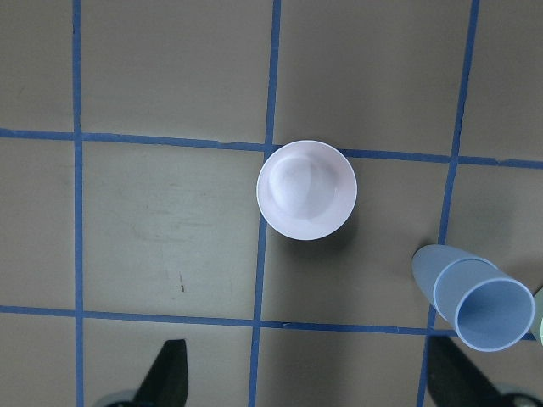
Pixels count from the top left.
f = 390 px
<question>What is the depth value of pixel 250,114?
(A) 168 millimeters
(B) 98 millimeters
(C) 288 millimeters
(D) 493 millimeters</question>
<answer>D</answer>
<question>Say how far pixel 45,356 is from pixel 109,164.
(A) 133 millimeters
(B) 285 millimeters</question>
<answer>B</answer>
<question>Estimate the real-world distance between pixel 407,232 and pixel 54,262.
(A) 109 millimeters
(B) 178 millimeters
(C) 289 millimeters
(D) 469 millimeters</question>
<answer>D</answer>
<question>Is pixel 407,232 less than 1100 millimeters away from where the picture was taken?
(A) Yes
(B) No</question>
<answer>A</answer>
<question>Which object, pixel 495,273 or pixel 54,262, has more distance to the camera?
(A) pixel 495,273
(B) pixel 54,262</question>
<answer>B</answer>
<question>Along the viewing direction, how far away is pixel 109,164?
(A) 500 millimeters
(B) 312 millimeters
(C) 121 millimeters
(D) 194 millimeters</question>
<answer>A</answer>
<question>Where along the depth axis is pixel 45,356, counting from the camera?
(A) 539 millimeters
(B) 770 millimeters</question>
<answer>A</answer>
